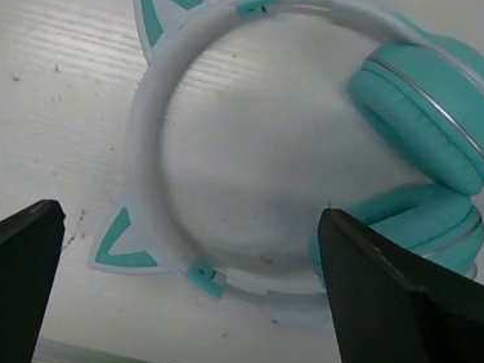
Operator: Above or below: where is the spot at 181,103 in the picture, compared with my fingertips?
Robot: Above
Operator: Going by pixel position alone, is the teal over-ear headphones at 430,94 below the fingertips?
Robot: No
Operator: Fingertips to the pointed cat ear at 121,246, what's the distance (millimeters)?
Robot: About 149 mm
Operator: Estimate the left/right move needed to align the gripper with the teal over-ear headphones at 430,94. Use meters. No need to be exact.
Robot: 0.11 m to the right
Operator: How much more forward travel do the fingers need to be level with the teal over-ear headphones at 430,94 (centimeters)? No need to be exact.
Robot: About 9 cm
